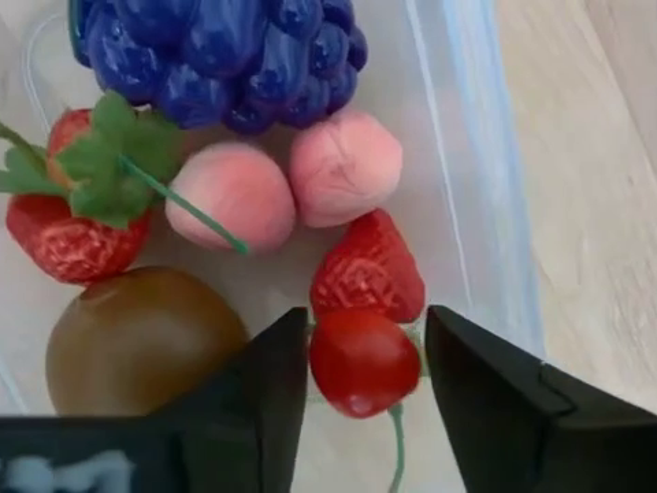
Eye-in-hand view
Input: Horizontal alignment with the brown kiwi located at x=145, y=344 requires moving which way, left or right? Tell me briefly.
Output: Left, as far as I can tell.
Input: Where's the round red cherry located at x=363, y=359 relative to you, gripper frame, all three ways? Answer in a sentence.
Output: Travel 2 millimetres left, 0 millimetres down and 14 millimetres back.
